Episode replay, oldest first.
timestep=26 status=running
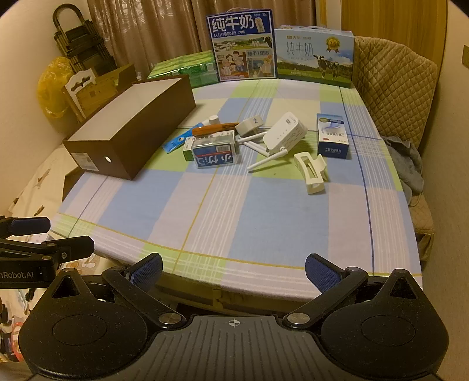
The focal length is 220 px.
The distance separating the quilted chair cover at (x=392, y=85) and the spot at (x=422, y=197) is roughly 0.479 m.
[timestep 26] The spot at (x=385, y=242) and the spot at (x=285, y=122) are 0.297 m apart.
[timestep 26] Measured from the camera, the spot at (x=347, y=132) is 0.478 m away.
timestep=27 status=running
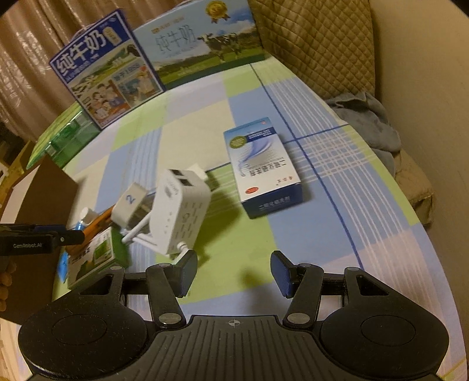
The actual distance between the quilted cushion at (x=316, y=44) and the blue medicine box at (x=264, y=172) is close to 0.566 m.
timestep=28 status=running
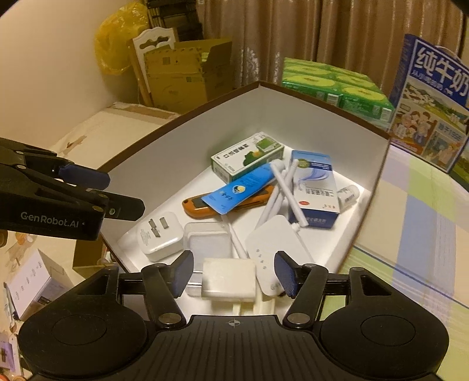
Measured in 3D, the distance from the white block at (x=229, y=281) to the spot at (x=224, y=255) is 0.070 m.
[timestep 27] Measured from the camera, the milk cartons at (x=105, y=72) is 0.411 m away.
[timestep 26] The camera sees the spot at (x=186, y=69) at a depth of 0.694 m.
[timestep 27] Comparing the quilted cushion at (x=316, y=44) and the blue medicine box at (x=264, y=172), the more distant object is the quilted cushion.
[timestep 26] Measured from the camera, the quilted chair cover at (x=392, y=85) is 0.614 m away.
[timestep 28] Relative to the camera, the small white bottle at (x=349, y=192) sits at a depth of 0.298 m.
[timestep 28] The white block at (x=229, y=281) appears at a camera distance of 0.192 m.
